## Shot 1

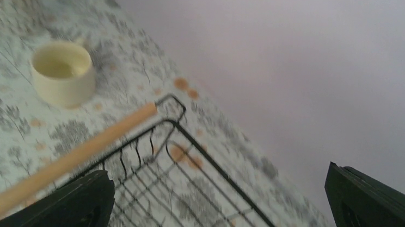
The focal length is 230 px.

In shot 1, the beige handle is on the left.
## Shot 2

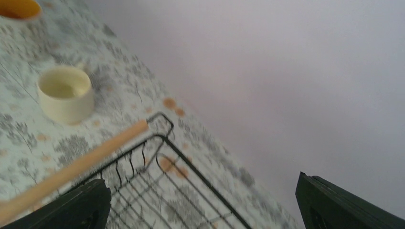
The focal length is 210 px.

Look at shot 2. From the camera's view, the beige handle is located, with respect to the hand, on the left.
